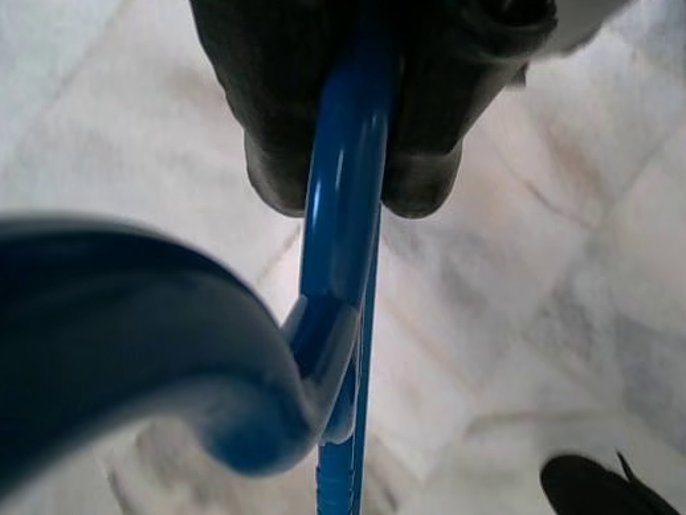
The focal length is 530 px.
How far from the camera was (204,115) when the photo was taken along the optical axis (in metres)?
0.61

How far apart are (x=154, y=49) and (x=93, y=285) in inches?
25.31

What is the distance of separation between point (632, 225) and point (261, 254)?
43.1 centimetres

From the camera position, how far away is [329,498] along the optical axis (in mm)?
125

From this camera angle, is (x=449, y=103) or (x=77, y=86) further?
(x=77, y=86)

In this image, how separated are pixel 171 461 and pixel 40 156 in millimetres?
403

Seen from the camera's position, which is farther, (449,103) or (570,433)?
(570,433)

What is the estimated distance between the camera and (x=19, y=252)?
0.154 ft

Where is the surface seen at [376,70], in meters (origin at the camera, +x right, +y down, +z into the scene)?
(0.004, -0.023, 0.064)

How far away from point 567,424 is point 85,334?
0.67 m

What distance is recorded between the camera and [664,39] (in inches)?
22.15

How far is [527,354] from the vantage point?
60.9 centimetres

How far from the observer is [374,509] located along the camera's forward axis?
640 millimetres

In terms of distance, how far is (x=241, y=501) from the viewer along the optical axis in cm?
65.8

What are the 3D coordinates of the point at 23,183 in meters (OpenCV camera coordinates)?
(-0.381, -0.088, 0.640)

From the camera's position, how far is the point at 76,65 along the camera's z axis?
0.62 meters

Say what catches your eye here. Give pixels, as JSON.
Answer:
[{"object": "blue hanger", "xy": [338, 257]}]
